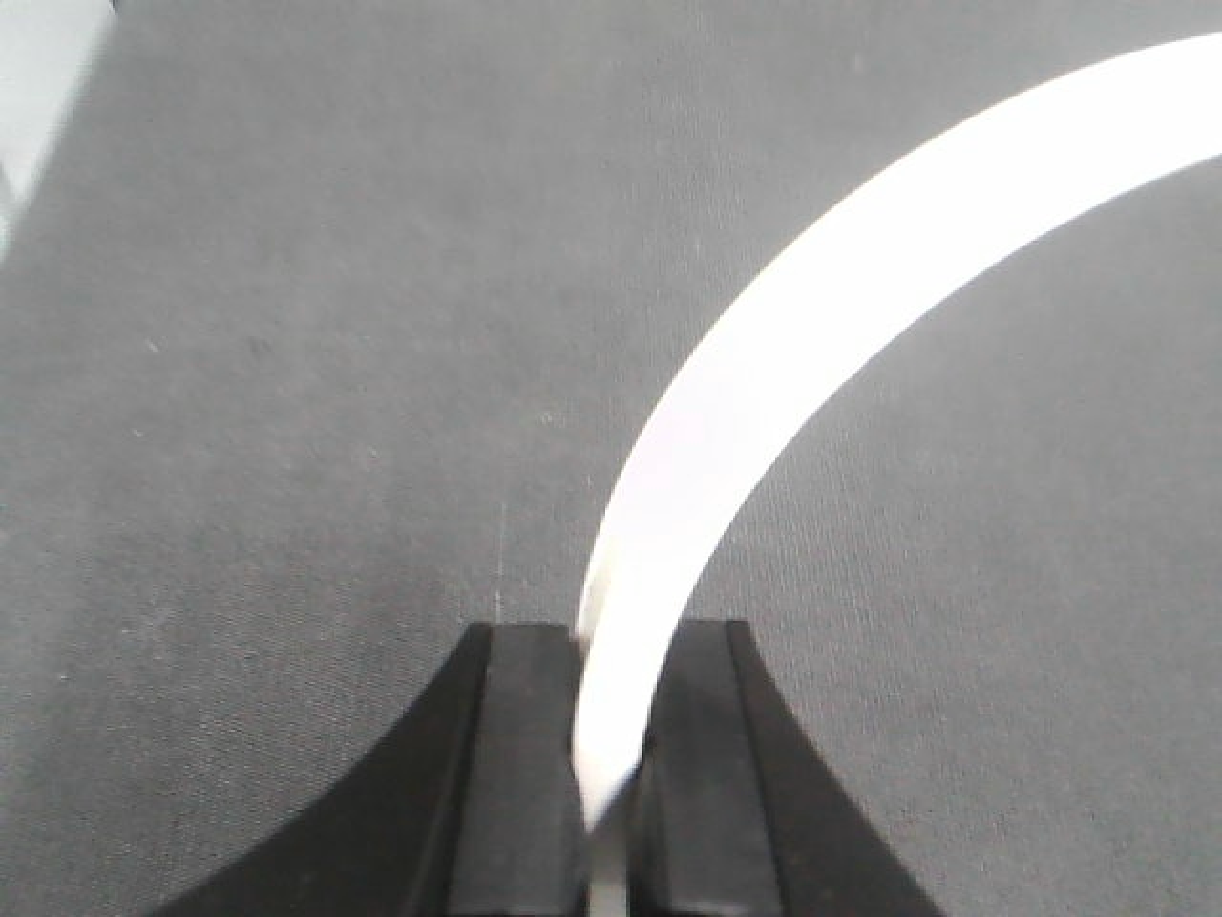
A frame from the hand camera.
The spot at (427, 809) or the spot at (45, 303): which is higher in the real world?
The spot at (427, 809)
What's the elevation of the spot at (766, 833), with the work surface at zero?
0.256 m
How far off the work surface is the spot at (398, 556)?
0.000 m
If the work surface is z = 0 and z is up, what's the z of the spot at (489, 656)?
0.239 m
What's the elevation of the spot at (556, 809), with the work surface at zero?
0.249 m
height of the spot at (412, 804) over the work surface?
0.253 m
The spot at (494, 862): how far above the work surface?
0.252 m
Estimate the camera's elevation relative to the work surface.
0.337 m
